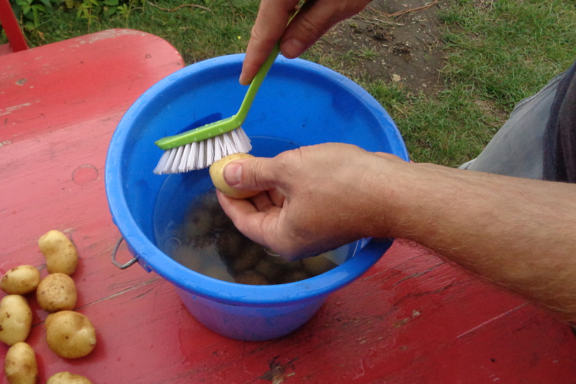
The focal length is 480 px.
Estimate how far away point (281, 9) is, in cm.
43.2
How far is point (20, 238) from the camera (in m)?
0.586
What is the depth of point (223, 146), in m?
0.538
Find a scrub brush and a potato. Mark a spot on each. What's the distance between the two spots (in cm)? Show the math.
Scrub brush: at (211, 134), depth ≈ 53.0 cm
Potato: at (12, 320), depth ≈ 50.0 cm
Offset across the image ≈ 28.6 cm
Depth offset = 53.0 − 50.0 = 3.0 cm
Straight-line distance = √(offset across the image² + depth offset²) = √(28.6² + 3.0²) = 28.8 cm
